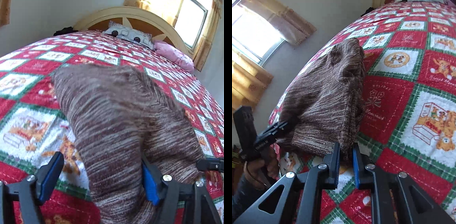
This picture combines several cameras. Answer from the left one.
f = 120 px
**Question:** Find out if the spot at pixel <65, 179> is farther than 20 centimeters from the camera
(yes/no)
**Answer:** no

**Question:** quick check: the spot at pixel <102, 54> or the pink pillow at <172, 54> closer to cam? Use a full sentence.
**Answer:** Looking at the spot at pixel <102, 54> and the pink pillow at <172, 54>, the camera sits closer to the spot at pixel <102, 54>.

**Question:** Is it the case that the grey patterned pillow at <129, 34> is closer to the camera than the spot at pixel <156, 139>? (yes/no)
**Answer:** no

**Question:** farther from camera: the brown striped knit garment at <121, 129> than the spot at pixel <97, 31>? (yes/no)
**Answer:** no

